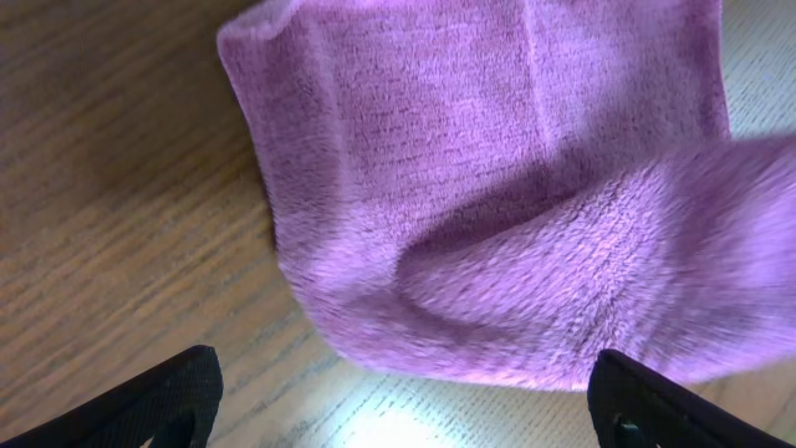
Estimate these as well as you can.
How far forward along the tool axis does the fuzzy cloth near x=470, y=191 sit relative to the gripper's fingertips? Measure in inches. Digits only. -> 4.7
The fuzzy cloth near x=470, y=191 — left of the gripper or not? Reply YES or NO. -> NO
